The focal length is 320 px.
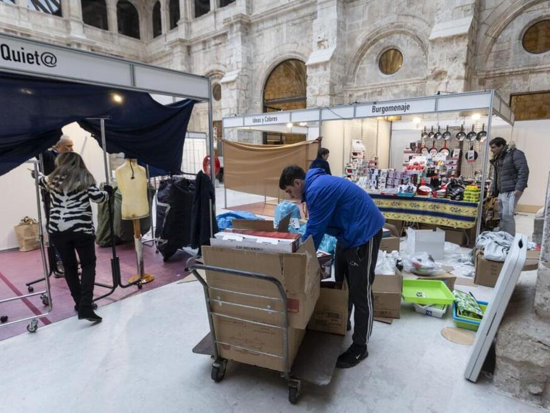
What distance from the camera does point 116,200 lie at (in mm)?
4998

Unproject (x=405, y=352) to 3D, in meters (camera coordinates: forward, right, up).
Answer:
(2.48, 0.99, -1.10)

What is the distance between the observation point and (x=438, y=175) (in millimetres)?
6035

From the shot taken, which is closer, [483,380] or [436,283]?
[483,380]

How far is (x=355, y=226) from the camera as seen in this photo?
2.17 metres

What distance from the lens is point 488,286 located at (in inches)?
147

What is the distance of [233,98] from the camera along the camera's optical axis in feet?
46.3

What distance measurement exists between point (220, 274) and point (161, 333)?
4.12 ft

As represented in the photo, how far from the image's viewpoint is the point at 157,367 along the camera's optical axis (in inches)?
90.3

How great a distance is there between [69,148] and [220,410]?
106 inches

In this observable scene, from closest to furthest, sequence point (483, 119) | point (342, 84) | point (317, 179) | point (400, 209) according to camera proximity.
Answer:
1. point (317, 179)
2. point (400, 209)
3. point (483, 119)
4. point (342, 84)

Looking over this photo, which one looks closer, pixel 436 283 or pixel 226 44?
pixel 436 283

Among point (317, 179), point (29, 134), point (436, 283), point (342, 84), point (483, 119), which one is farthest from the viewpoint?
point (342, 84)

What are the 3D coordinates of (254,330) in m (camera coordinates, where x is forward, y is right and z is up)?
(1.94, -0.13, -0.74)

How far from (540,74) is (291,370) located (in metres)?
9.74

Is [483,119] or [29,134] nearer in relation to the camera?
[29,134]

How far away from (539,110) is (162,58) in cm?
1735

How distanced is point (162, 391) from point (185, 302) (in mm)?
1259

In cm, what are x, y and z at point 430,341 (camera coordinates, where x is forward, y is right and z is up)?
(262, 123, -108)

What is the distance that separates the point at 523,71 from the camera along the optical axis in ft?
27.1

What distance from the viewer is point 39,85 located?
269 centimetres

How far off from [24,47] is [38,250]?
3636 mm

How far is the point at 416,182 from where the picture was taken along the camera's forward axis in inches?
229
